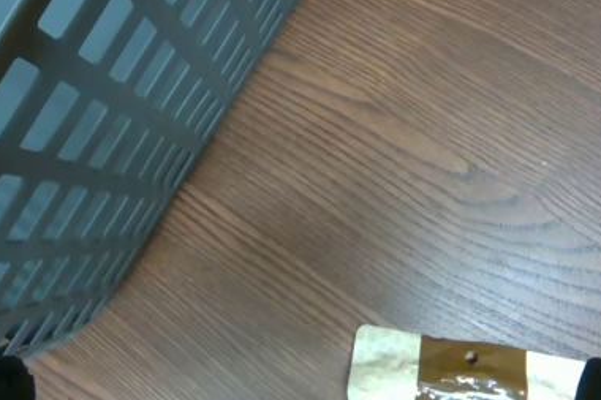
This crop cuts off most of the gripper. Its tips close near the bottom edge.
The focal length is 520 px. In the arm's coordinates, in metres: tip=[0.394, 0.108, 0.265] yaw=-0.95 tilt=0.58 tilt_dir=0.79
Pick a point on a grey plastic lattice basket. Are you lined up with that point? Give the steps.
Grey plastic lattice basket: at (27, 52)
Spot straight below the gripper: (338, 295)
Gap right in the image ≈ -0.080 m
Gap up in the image ≈ 0.081 m
Image right, in the arm's axes = (cos(yaw), sin(yaw)) = (cos(-0.95), sin(-0.95)) = (0.582, -0.813)
Image up, in the arm's axes = (-sin(yaw), cos(yaw)) = (0.813, 0.582)
Move = gap right · image right + gap up · image up = -0.080 · (0.582, -0.813) + 0.081 · (0.813, 0.582) = (0.019, 0.112) m
Goal = tip + move = (0.394, 0.108) + (0.019, 0.112) = (0.413, 0.220) m
Length of the move = √(0.019² + 0.112²) = 0.114 m
Lined up (within 0.02 m)? 0.114 ≥ 0.02, so no
